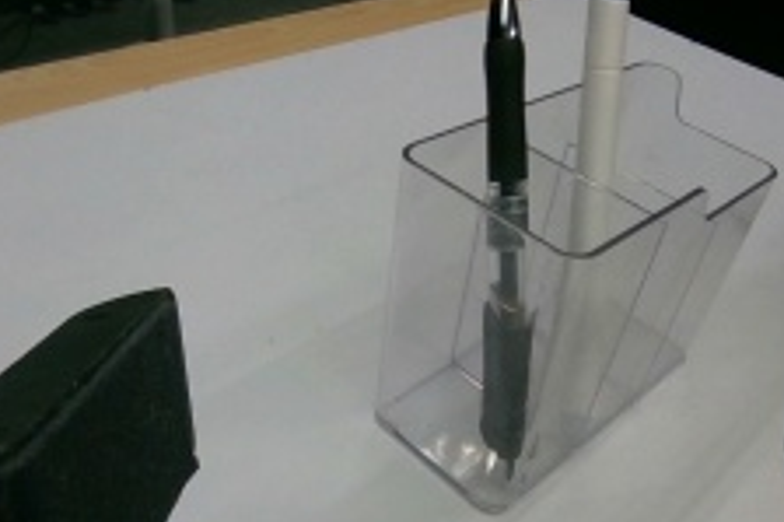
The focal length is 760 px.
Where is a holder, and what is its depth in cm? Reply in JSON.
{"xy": [624, 246], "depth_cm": 18.9}
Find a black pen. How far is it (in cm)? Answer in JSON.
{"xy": [505, 317], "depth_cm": 19.9}
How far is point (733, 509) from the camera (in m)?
0.259
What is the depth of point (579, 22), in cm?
59.6
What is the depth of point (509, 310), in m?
0.197
